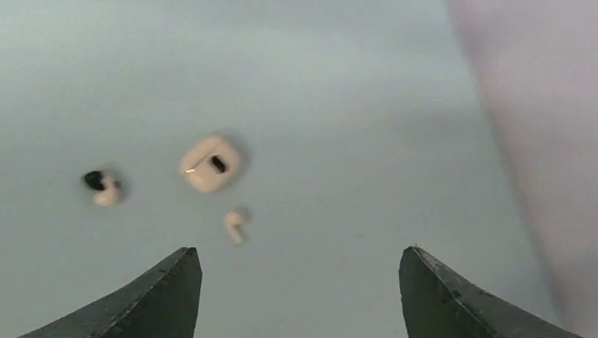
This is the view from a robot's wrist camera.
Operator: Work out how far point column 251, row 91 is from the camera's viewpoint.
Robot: 54.3 cm
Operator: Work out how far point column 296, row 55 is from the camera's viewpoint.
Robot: 58.3 cm
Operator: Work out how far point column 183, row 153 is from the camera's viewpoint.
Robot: 48.6 cm
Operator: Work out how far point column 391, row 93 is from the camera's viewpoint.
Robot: 62.0 cm
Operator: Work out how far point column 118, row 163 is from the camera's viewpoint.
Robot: 45.8 cm
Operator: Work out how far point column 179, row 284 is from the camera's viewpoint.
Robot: 12.4 cm
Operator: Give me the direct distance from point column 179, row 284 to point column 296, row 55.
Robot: 48.5 cm
